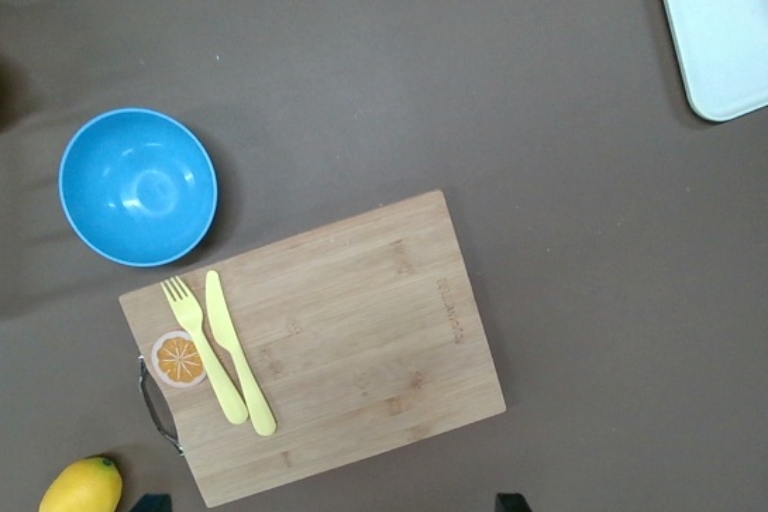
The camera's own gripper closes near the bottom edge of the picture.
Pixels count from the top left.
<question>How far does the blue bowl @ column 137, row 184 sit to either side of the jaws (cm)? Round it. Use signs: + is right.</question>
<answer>-21</answer>
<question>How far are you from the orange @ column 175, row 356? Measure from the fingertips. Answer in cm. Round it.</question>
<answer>41</answer>
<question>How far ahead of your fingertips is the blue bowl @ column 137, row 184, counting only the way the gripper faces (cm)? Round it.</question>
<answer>36</answer>
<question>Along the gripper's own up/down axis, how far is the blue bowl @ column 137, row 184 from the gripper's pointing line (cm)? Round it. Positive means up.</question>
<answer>+14</answer>
